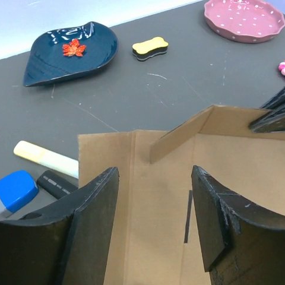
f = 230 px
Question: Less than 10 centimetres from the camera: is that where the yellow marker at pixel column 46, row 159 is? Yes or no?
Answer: No.

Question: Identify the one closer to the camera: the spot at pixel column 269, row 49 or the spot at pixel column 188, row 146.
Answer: spot at pixel column 188, row 146

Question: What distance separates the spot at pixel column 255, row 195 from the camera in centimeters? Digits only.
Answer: 22.1

